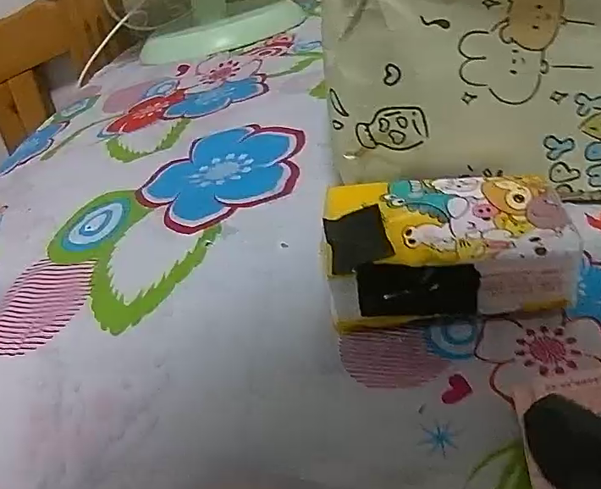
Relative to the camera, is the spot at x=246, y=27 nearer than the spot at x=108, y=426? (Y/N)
N
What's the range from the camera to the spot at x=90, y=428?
about 14.6 cm
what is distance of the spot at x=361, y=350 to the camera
about 14.7 cm
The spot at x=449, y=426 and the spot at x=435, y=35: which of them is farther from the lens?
the spot at x=435, y=35
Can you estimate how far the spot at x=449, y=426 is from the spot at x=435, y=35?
about 11.3 cm
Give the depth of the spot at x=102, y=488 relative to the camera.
about 12.8 cm
